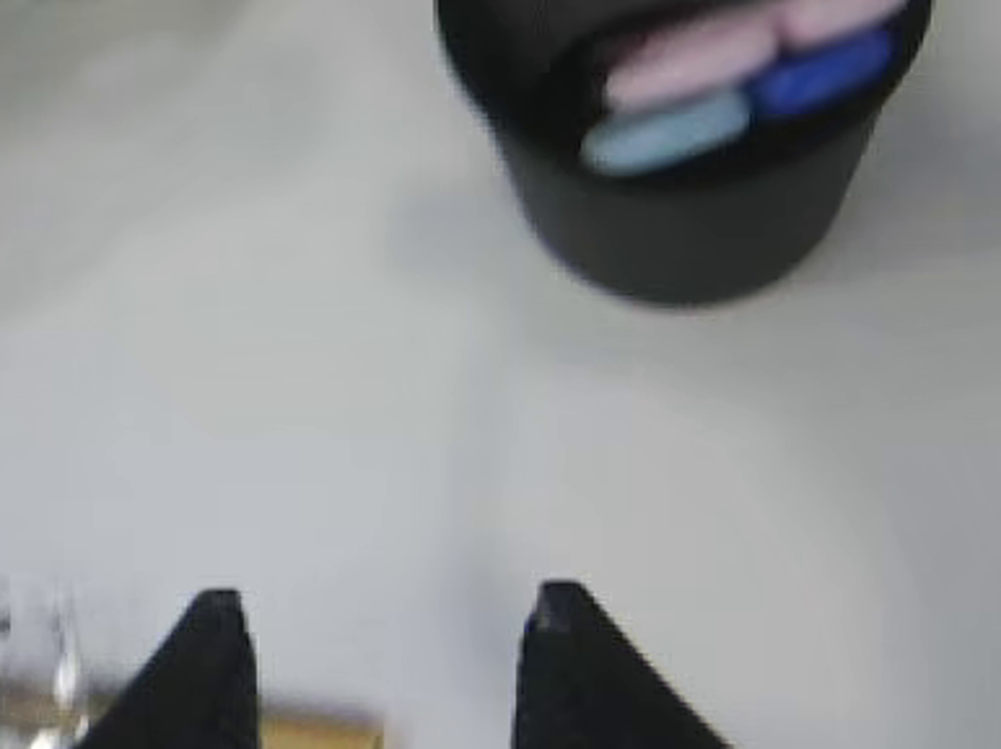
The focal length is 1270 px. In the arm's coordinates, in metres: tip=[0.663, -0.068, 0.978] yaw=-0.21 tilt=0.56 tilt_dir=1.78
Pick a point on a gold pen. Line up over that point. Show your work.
Gold pen: pixel (294, 739)
Spot straight below the gripper: (555, 526)
Gap right in the picture ≈ -0.060 m
Gap up in the picture ≈ -0.049 m
Picture right, in the arm's axes = (cos(yaw), sin(yaw)) = (cos(-0.21), sin(-0.21)) = (0.978, -0.208)
Picture up, in the arm's axes = (-sin(yaw), cos(yaw)) = (0.208, 0.978)
Move = gap right × picture right + gap up × picture up = -0.060 × (0.978, -0.208) + (-0.049) × (0.208, 0.978) = (-0.069, -0.035) m
New position = tip + move = (0.663, -0.068) + (-0.069, -0.035) = (0.594, -0.103) m
Distance to move = √((-0.069)² + (-0.035)²) = 0.077 m
Lined up before the move (within 0.02 m)? 0.077 ≥ 0.02, so no
